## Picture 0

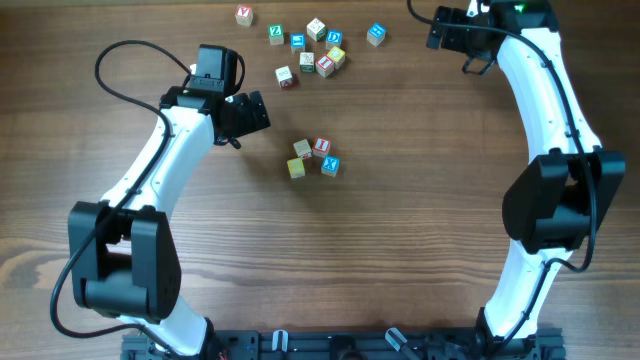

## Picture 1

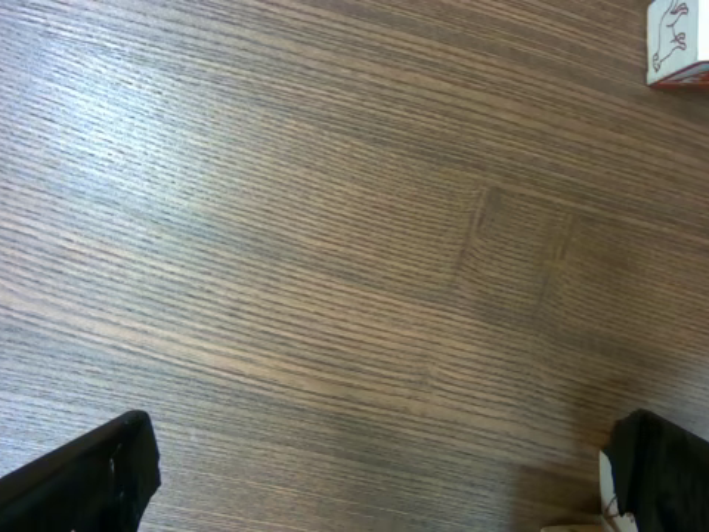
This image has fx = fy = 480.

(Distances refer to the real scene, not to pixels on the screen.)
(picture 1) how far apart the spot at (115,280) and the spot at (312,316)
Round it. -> 0.07 m
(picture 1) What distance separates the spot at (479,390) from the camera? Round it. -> 0.19 m
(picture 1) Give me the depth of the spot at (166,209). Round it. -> 0.18 m
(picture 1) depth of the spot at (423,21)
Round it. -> 0.18 m
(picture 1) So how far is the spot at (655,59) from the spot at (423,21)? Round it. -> 0.09 m
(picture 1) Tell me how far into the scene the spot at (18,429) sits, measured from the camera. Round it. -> 0.18 m
